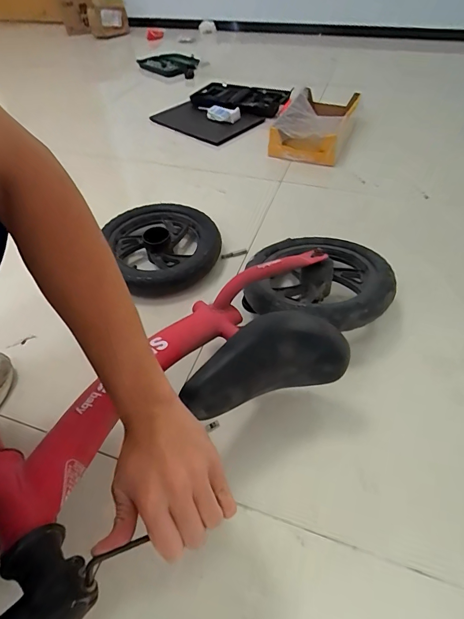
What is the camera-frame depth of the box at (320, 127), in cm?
112.6
